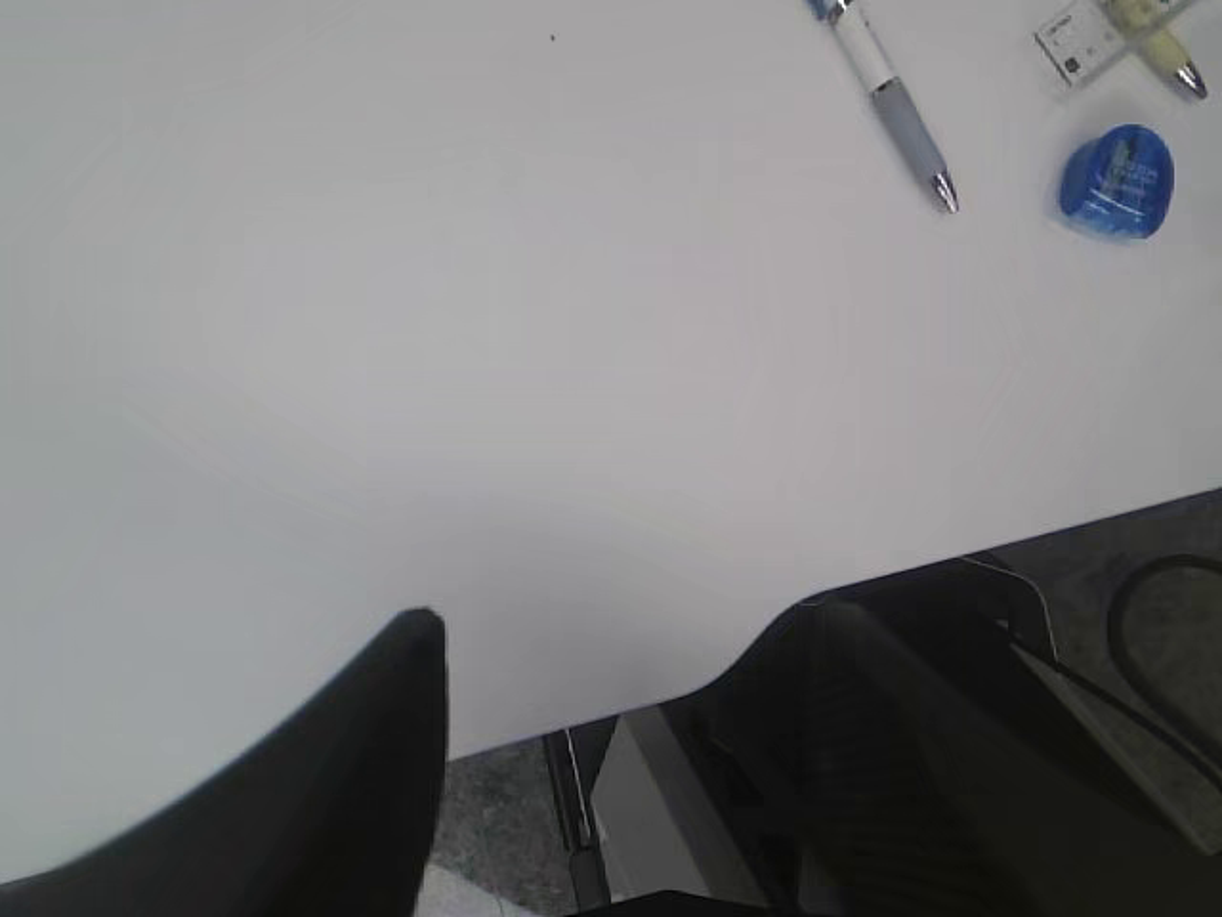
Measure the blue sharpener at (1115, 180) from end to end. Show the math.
Real span: about 4.2 cm
Endpoints: (1115, 127), (1115, 237)
Apparent span = 237 - 127 = 110 px
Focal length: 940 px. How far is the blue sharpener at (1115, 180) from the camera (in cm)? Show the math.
Depth = focal length * real span / apparent span = 940 * 4.2 / 110 = 35.9 cm
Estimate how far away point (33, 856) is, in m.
0.323
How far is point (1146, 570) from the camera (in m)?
1.213
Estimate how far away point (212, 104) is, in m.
0.337
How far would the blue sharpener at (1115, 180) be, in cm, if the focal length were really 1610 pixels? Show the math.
Depth = focal length * real span / apparent span = 1610 * 4.2 / 110 = 61.5 cm
